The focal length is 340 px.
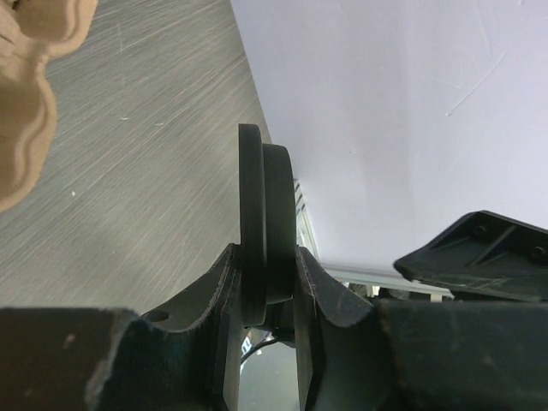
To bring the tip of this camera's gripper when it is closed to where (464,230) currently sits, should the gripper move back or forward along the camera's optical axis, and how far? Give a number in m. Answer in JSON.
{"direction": "forward", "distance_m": 0.048}

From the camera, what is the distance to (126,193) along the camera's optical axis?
1.161ft

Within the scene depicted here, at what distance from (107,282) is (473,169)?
59.8cm

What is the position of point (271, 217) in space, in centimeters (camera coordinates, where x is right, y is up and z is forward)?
(-0.1, -0.3, 12.1)

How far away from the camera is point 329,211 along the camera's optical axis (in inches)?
30.92

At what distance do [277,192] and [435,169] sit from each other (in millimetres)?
579

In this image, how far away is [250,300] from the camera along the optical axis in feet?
0.40

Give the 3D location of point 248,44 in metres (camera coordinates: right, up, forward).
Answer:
(-0.045, 0.282, 0.578)

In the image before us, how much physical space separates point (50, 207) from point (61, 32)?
0.461 ft

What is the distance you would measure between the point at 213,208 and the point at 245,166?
15.00 inches

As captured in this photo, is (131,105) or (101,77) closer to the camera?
(101,77)

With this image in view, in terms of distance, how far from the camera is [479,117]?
1.745 ft

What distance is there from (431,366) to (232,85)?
0.54 m

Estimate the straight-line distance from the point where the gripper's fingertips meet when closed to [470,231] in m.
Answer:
0.13

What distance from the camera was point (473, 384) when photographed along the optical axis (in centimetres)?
3.0

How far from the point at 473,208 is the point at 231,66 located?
0.51 meters

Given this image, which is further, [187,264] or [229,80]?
[229,80]

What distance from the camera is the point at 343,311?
7.4 cm

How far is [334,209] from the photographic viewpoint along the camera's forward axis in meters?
0.78

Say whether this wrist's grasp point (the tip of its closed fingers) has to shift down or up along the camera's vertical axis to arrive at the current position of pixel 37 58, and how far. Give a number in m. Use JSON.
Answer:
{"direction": "up", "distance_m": 0.113}

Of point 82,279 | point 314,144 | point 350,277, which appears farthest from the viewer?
point 350,277

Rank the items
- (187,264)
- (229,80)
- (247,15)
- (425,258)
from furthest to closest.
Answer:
(247,15) > (229,80) > (187,264) > (425,258)

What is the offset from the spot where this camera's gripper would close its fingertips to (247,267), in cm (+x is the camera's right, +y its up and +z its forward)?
(-0.6, -0.3, -3.3)

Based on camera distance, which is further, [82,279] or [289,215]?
[82,279]

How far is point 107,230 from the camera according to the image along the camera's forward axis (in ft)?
1.10

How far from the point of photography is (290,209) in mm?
124

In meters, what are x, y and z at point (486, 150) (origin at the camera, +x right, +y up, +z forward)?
(0.357, 0.096, 0.561)
